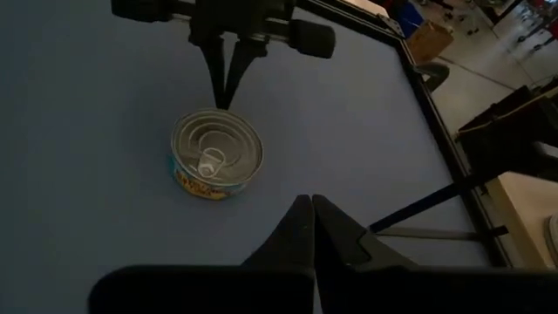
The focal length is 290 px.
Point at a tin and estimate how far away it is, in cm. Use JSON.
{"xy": [215, 142], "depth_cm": 27.2}
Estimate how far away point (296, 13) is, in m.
0.52
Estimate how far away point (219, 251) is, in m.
0.24
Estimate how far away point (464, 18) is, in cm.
425.8
